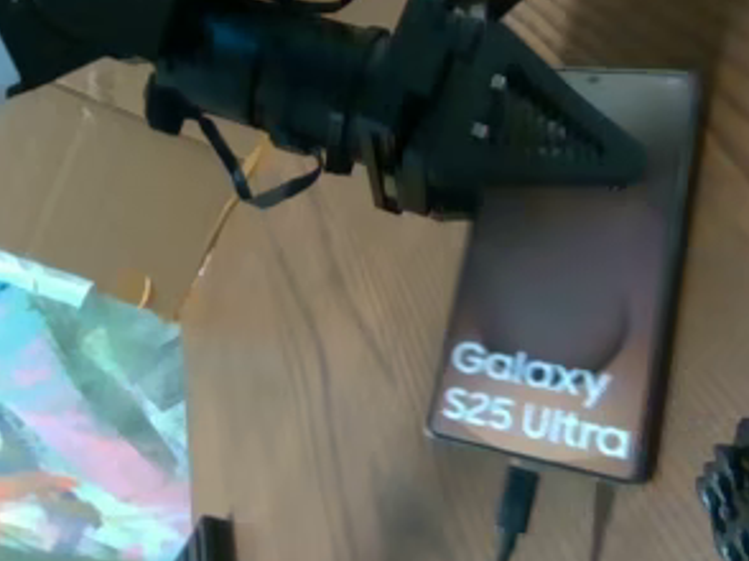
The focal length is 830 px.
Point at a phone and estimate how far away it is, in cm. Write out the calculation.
Pixel: (549, 393)
Opposite edges: (471, 236), (677, 281)
Apparent span = √((677 − 471)² + (281 − 236)²) = 211 px
True span ≈ 7.9 cm
Depth = focal length × true span ÷ apparent span = 830 × 7.9 ÷ 211 = 31.1 cm
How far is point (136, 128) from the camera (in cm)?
84.6
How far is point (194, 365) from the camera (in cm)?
81.9
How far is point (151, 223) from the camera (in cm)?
89.4
